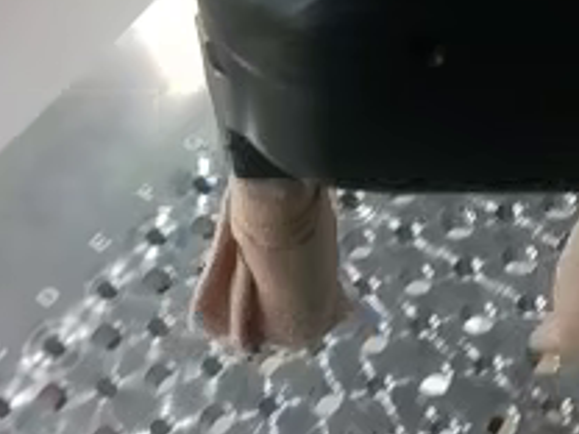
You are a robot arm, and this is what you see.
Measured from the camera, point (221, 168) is 258 millimetres away.
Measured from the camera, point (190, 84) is 276 millimetres away.
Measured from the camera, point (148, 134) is 270 millimetres away.
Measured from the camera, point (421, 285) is 226 millimetres away.
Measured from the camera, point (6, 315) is 248 millimetres away.
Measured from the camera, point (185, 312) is 236 millimetres away.
